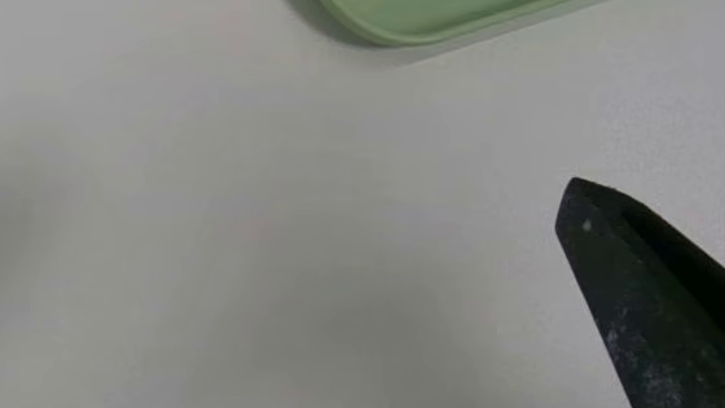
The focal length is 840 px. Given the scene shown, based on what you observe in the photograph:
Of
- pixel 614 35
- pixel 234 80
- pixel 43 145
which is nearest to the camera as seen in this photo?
pixel 43 145

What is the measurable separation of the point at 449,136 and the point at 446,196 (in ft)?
0.06

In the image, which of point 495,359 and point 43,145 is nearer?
point 43,145

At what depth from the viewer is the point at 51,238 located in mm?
237

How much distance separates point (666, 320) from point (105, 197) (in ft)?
0.58

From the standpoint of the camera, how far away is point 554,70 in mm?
301

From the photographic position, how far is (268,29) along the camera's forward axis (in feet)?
0.87

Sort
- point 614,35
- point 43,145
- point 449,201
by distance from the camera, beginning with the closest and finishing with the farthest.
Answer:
1. point 43,145
2. point 449,201
3. point 614,35

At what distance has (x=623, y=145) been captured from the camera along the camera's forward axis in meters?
0.31

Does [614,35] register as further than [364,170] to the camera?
Yes

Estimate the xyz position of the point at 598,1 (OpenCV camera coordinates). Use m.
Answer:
(0.078, -0.068, 0.309)

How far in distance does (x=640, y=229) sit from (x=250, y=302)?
0.515 ft

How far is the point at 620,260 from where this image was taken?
11.8cm

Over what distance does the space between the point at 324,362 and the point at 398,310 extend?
2.9 centimetres

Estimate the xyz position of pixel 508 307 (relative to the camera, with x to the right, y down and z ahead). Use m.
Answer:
(0.046, 0.034, 0.289)

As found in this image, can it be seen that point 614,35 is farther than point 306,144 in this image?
Yes

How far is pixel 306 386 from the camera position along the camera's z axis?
262 mm

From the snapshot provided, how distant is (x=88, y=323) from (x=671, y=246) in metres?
0.17

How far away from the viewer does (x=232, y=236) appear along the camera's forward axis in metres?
0.26

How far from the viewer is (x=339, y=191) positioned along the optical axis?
27.0 cm

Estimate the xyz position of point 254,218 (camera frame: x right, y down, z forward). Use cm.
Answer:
(-3.4, 0.4, 26.0)

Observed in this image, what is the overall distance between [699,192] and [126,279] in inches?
7.88

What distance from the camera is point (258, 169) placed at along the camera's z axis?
26.1 centimetres
